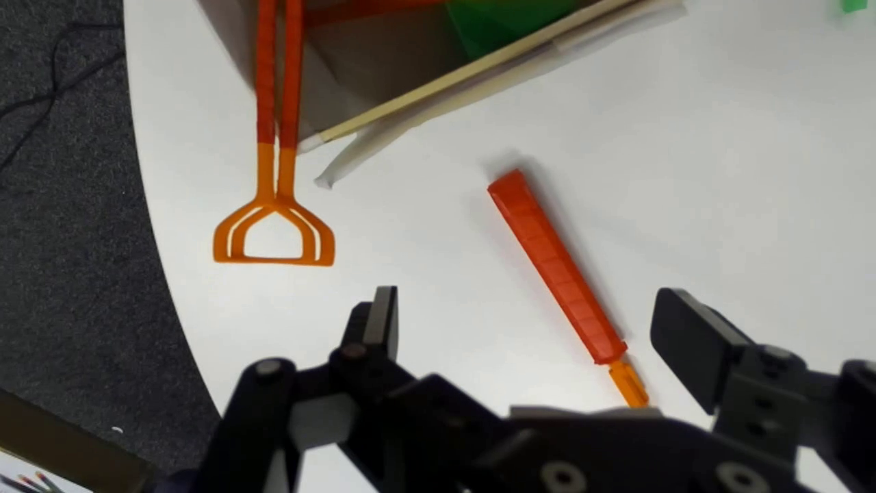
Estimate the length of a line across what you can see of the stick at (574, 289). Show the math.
Physical size ≈ 2.1 cm
Edge pixels: (556, 301), (588, 282)
Size in pixels = √((588 − 556)² + (301 − 282)²) = 37 px
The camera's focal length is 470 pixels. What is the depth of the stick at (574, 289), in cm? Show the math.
Depth = focal length × physical size / size in pixels = 470 × 2.1 / 37 = 26.7 cm
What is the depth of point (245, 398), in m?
0.098
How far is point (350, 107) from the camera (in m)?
0.262
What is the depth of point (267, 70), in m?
0.173
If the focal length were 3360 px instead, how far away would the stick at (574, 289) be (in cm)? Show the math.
Depth = focal length × physical size / size in pixels = 3360 × 2.1 / 37 = 190.7 cm
